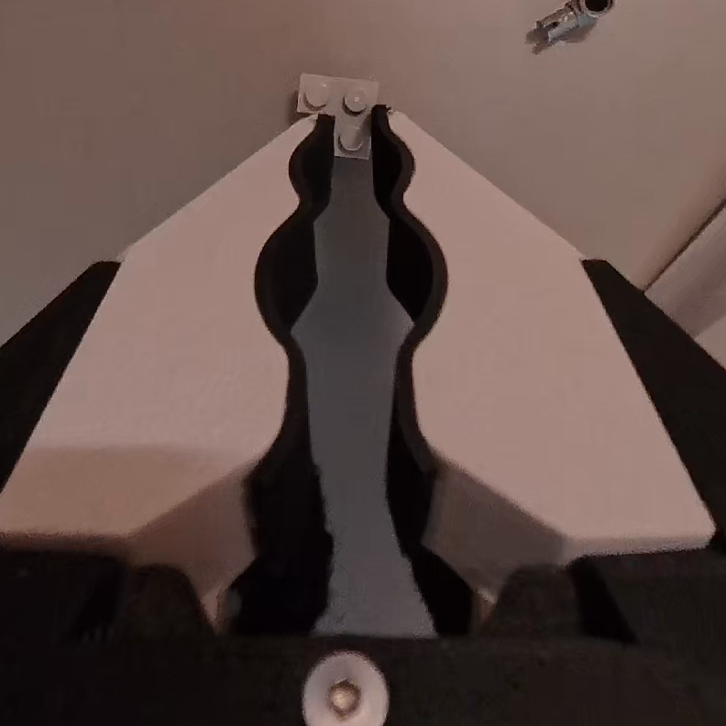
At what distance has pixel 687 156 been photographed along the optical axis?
15.6cm

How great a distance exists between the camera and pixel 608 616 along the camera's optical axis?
0.066 metres

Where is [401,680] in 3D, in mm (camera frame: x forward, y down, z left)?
(57, 21, -3)

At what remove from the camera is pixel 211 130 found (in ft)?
0.501

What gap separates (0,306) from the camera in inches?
6.35

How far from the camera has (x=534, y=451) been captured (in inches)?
2.95

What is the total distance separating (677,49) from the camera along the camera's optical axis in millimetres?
150

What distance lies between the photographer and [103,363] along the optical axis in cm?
8.1

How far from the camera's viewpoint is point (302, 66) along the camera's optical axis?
15.0cm

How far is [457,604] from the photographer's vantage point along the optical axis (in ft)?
0.589
